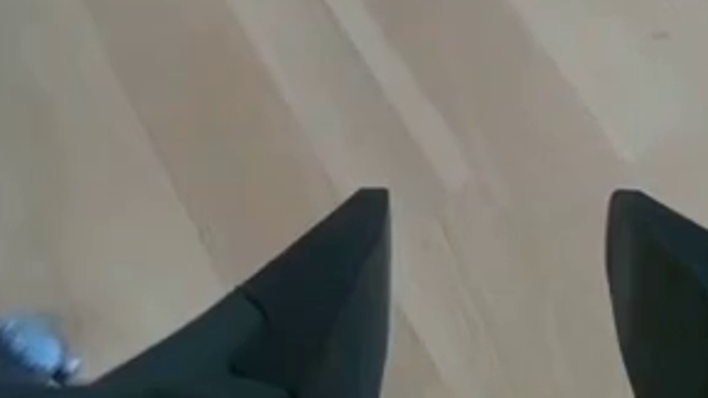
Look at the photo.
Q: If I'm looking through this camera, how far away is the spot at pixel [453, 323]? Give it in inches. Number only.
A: 10.7
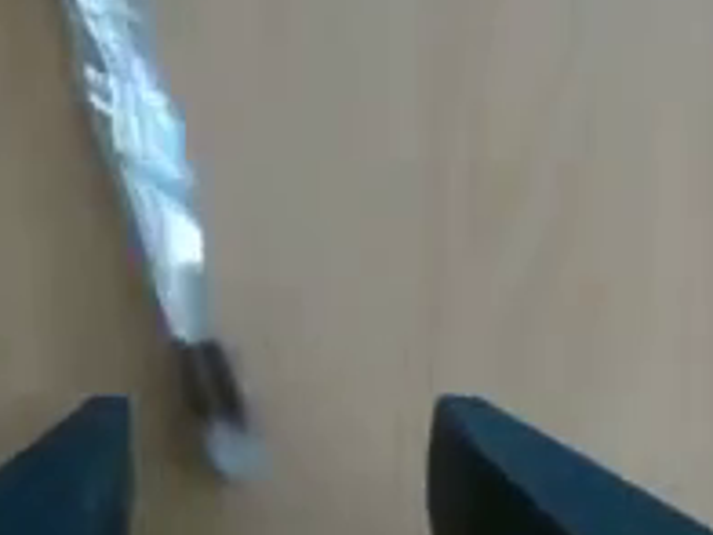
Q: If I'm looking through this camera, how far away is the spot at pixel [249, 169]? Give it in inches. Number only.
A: 4.7
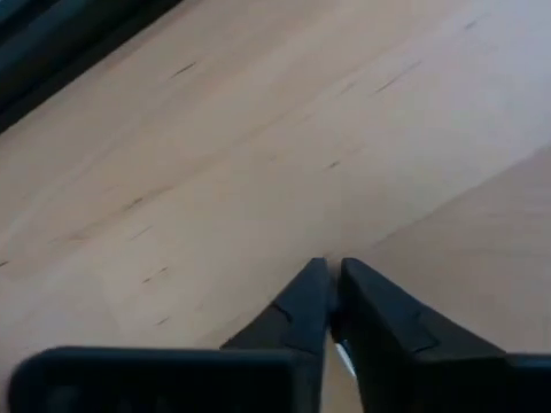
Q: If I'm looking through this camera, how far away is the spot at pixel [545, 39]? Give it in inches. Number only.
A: 3.3
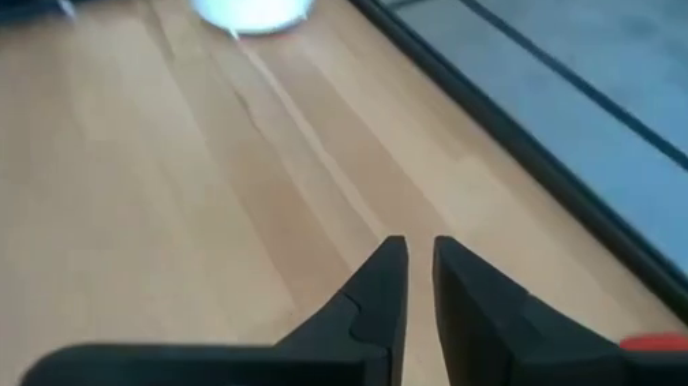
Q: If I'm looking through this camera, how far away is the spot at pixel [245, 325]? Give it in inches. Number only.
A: 12.9
